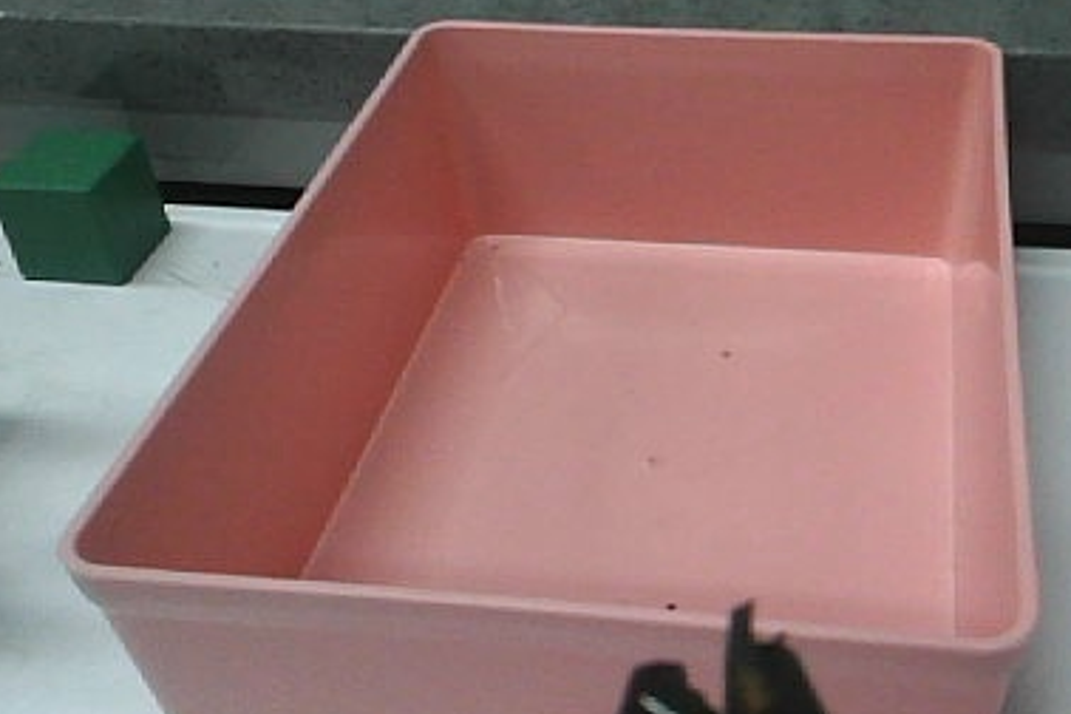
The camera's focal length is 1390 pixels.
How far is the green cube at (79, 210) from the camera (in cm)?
61.2
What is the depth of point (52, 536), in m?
0.50
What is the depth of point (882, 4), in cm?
60.2
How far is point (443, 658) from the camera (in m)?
0.35
